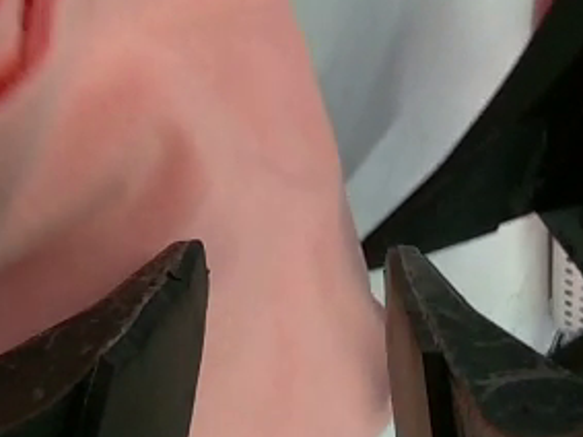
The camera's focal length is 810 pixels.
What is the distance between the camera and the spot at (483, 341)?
Roughly 3.8 inches from the viewpoint.
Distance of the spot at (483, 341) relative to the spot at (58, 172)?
About 3.2 inches, straight-line.
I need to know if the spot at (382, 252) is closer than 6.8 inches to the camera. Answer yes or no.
no
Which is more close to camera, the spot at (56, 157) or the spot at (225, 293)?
Going with the spot at (56, 157).
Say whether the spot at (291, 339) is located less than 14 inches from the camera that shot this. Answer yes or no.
yes
